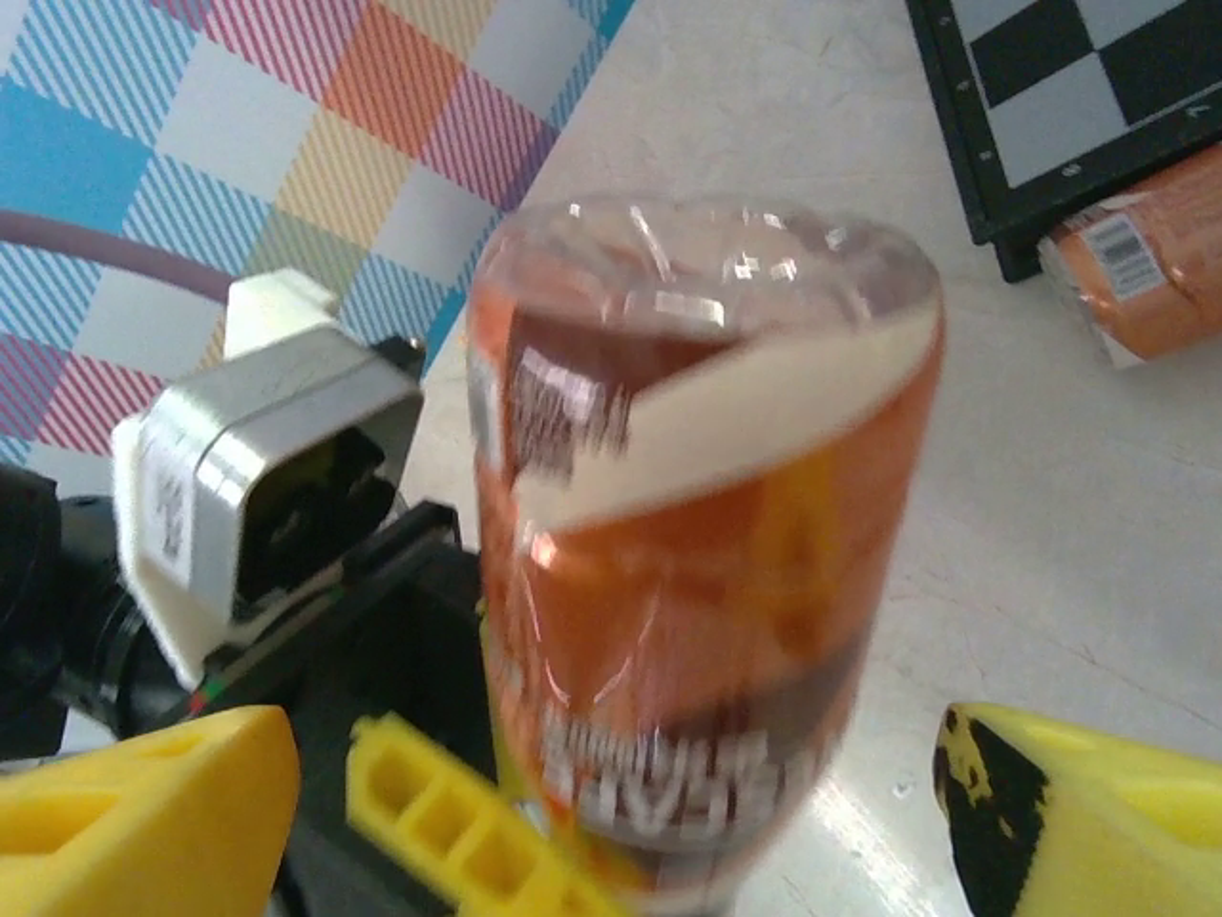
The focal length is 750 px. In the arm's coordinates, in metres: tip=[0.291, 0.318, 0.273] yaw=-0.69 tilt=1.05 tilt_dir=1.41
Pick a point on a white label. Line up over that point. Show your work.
White label: at (1114, 239)
Where the gripper would land: (614, 744)
Gap right in the picture ≈ 0.058 m
Gap up in the picture ≈ 0.158 m
Picture right, in the arm's axes = (cos(yaw), sin(yaw)) = (cos(-0.69), sin(-0.69)) = (0.771, -0.637)
Picture up, in the arm's axes = (-sin(yaw), cos(yaw)) = (0.637, 0.771)
Move = gap right × picture right + gap up × picture up = 0.058 × (0.771, -0.637) + 0.158 × (0.637, 0.771) = (0.145, 0.085) m
Target = tip + move = (0.291, 0.318) + (0.145, 0.085) = (0.436, 0.403) m
Distance to move = √(0.145² + 0.085²) = 0.168 m
Already lined up (within 0.02 m)? 0.168 ≥ 0.02, so no
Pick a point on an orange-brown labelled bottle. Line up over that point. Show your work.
Orange-brown labelled bottle: at (707, 373)
Where the gripper would land: (614, 744)
Gap right in the picture ≈ 0.031 m
Gap up in the picture ≈ 0.031 m
Picture right, in the arm's axes = (cos(yaw), sin(yaw)) = (cos(-0.69), sin(-0.69)) = (0.771, -0.637)
Picture up, in the arm's axes = (-sin(yaw), cos(yaw)) = (0.637, 0.771)
Move = gap right × picture right + gap up × picture up = 0.031 × (0.771, -0.637) + 0.031 × (0.637, 0.771) = (0.044, 0.004) m
Target = tip + move = (0.291, 0.318) + (0.044, 0.004) = (0.335, 0.322) m
Distance to move = √(0.044² + 0.004²) = 0.044 m
Already lined up (within 0.02 m)? 0.044 ≥ 0.02, so no
